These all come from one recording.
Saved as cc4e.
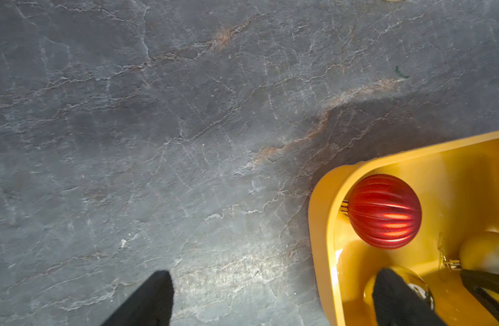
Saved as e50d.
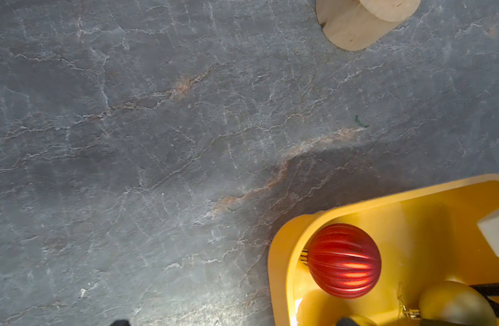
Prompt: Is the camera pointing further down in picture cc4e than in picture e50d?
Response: yes

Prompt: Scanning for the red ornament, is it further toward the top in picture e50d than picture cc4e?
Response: no

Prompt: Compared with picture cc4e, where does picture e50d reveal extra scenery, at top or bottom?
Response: top

